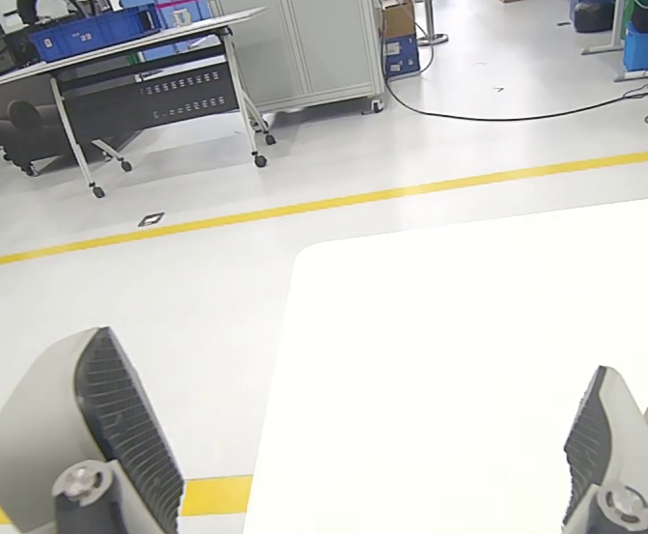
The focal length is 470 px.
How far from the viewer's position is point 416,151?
2.485m

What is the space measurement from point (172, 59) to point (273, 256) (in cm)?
153.2

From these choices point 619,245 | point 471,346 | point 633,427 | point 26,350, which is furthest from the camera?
point 26,350

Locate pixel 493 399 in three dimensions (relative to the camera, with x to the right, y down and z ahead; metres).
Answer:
(0.128, 0.099, 0.331)

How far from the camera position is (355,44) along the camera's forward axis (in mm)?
3032

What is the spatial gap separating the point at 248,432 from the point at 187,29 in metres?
2.200

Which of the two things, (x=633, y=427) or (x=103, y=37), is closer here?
(x=633, y=427)

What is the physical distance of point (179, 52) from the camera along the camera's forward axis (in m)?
2.865

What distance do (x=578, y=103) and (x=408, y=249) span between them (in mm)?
2620

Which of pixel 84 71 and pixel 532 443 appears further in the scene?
pixel 84 71

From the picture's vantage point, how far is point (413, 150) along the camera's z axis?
2514 mm

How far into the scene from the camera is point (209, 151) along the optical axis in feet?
10.428

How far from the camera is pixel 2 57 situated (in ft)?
11.056

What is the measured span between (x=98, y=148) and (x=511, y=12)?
13.635 feet

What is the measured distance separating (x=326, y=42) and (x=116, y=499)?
3258mm

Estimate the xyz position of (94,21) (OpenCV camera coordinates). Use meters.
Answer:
(-1.159, -1.230, 2.597)

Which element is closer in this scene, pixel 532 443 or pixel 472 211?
pixel 532 443

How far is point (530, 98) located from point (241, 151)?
1765 mm

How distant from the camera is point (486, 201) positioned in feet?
6.327

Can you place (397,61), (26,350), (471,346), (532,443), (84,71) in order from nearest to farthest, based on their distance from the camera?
(532,443) < (471,346) < (26,350) < (84,71) < (397,61)

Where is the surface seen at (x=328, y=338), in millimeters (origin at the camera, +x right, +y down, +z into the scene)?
(4, 66, 426)

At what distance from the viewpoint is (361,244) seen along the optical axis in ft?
1.772

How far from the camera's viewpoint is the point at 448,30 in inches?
184.89
